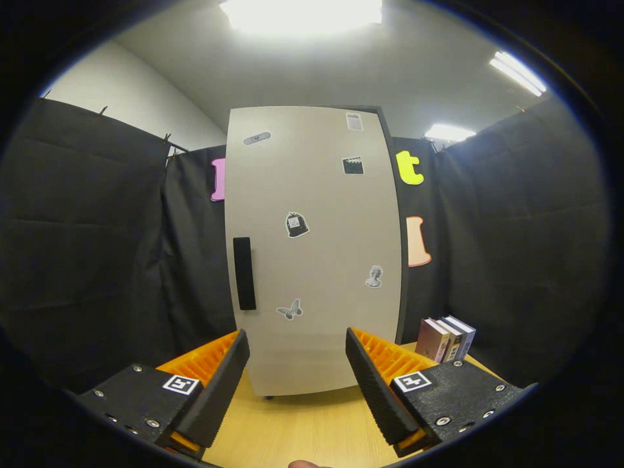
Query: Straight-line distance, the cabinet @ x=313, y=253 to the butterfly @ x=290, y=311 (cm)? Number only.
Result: 11
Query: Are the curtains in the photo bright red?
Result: No, the curtains are black.
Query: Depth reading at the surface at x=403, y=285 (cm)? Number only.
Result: 34
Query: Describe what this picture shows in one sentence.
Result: A two-fingered gripper with orange pads faces a tall pale cabinet-like door covered with a few stickers, with black curtains around it and some books to the right.
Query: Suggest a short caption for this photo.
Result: Gripper facing a stickered pale door
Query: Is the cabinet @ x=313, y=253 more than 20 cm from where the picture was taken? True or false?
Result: true
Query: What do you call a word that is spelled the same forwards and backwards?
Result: A word that reads the same in both directions is called a palindrome.
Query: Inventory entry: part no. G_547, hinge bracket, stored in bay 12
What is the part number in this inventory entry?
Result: G_547
